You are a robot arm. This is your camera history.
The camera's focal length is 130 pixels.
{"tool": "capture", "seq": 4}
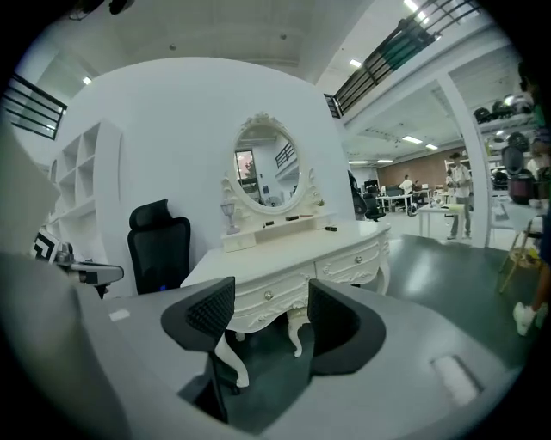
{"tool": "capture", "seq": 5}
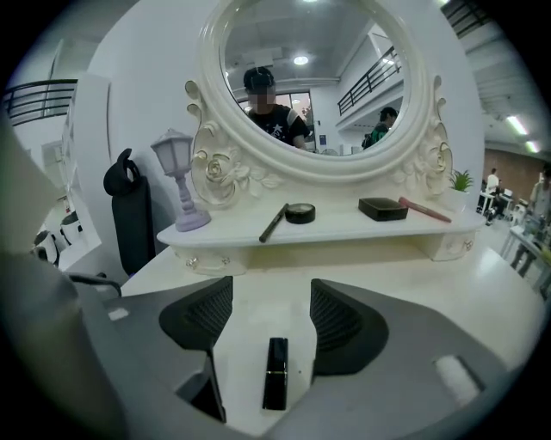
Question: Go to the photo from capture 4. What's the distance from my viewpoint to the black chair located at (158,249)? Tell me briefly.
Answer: 0.635 m or so.

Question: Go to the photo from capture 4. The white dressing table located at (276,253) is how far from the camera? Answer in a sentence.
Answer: I'd say 0.532 m.

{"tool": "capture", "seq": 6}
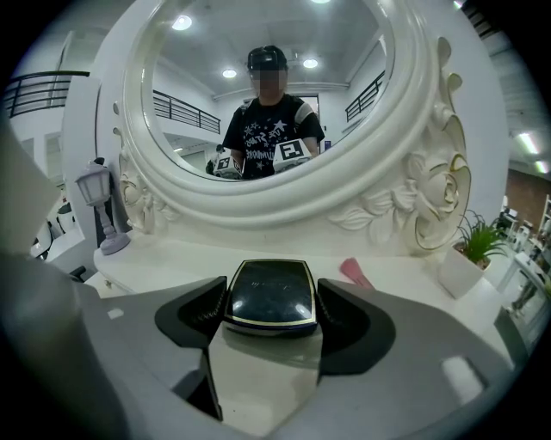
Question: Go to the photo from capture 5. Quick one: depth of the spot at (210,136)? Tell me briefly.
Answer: Looks like 0.235 m.

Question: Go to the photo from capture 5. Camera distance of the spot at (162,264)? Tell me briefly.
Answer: Close to 0.265 m.

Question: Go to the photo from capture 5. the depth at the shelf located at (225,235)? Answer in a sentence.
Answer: It's roughly 0.191 m from the lens.

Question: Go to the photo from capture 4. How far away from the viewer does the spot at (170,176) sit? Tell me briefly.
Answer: Depth: 0.734 m.

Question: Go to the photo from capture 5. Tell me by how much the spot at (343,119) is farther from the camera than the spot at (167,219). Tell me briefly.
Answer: Just about 2.767 m.

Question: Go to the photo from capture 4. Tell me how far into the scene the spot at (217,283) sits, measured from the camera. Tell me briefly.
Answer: Approximately 0.074 m.

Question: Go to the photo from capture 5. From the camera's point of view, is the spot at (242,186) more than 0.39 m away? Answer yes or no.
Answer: no

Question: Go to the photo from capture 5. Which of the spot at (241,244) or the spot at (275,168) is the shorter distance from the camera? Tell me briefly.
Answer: The spot at (241,244), by the look of it.

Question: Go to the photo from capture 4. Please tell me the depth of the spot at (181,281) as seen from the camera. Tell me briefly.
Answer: 0.622 m.

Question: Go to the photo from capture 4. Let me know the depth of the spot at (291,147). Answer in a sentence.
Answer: It's roughly 0.889 m from the lens.

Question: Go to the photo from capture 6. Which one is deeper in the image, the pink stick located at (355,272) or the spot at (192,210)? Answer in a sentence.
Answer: The farther one is the spot at (192,210).

